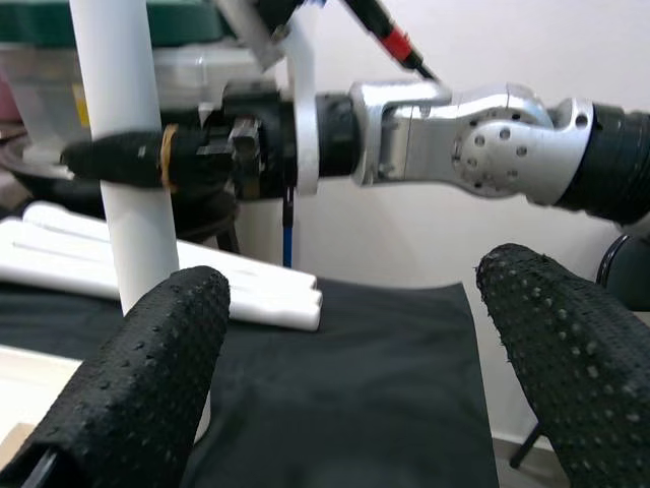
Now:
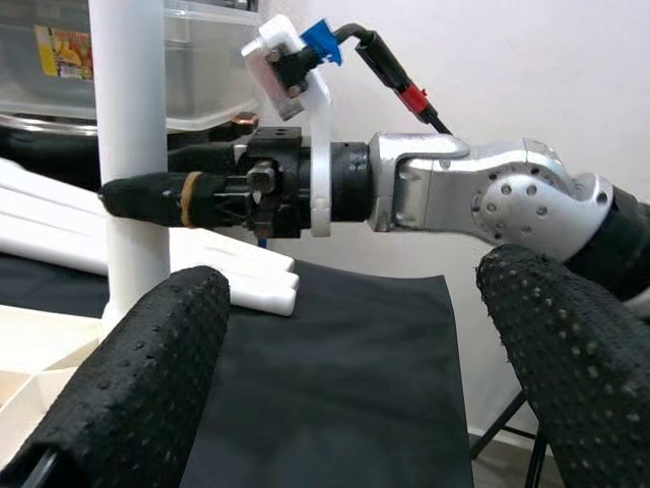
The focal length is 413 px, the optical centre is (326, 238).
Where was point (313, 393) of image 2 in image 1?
[338, 403]
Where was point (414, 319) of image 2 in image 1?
[435, 327]
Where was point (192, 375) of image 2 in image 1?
on the gripper
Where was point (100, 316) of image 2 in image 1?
hidden
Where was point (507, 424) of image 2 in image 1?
hidden
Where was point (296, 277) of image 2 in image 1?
[319, 293]
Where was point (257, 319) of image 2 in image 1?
[284, 336]
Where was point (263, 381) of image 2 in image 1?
[292, 394]
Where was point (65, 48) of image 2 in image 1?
hidden
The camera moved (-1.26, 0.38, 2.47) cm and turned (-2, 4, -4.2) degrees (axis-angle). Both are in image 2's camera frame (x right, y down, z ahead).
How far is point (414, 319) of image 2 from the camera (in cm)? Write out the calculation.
Same point in image 1: (435, 327)
Lens distortion: small
Corrected for the turn = (435, 327) rotated by (2, -4, 4.2) degrees = (398, 317)
Parallax in x = 398 - 414 = -16 px
Pixels from centre = 398 - 326 = 72 px
Depth = (focal length × move right - pixels from centre × move ahead) / parallax = (413 × (-1.26) - 72 × 2.47) / (-16) = (-520.38 - 177.84) / (-16) = -698.22 / (-16) = 43.6 cm
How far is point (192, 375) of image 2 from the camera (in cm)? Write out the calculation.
Same point in image 1: it moves with the camera, so can't triangulate
Depth by eye ≈ 7.4 cm
